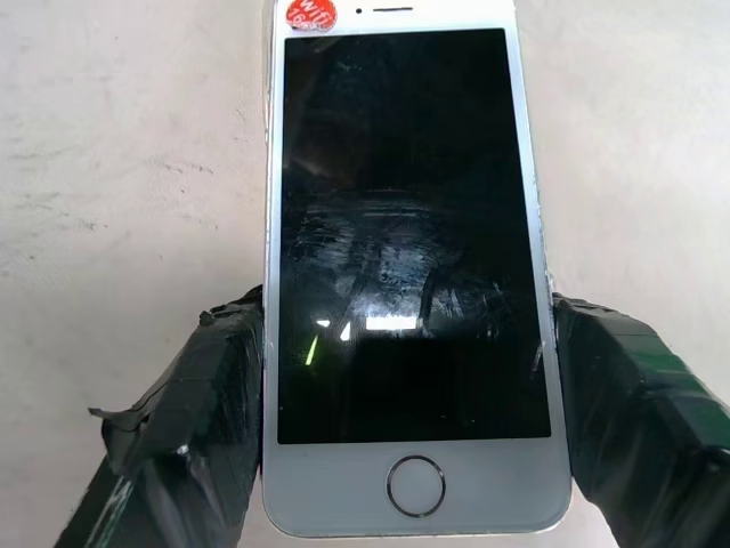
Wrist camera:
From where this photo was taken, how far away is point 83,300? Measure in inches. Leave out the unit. 4.2
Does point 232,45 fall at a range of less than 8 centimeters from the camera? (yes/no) No.
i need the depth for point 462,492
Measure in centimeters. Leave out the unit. 7.6
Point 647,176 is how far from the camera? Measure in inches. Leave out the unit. 5.2
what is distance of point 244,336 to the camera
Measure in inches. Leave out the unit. 3.0
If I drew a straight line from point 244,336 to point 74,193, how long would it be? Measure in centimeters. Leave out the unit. 6.6
